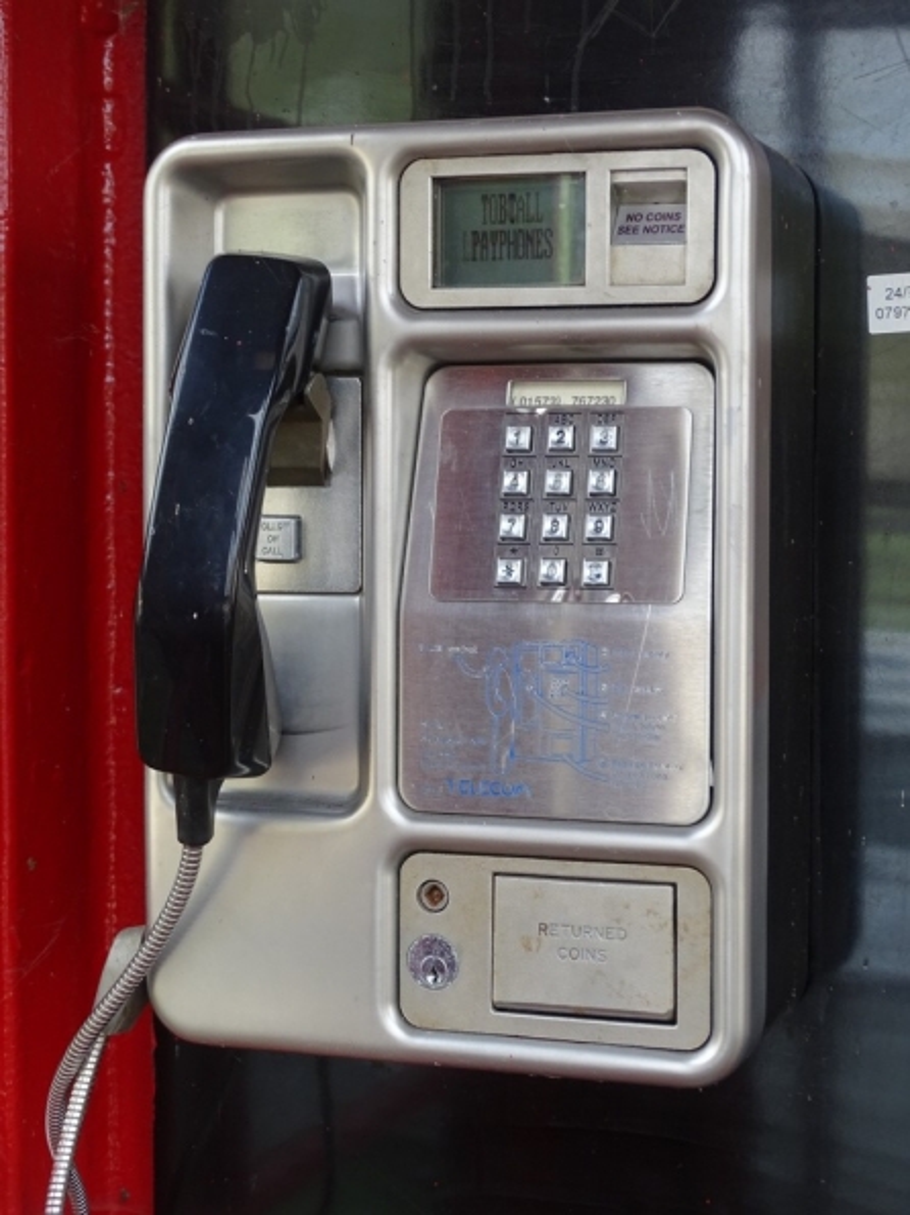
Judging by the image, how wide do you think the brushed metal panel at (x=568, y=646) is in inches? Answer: 5.0
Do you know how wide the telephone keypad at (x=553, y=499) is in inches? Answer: 2.0
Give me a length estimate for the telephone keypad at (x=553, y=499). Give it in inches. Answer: 2.9
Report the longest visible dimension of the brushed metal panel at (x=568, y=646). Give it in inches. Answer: 7.4
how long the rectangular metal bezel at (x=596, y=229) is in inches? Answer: 5.1
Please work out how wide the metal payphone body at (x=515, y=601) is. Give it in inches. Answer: 11.2
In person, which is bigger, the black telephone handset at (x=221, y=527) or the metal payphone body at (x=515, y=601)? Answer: metal payphone body
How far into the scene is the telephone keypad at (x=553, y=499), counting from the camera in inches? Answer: 40.9
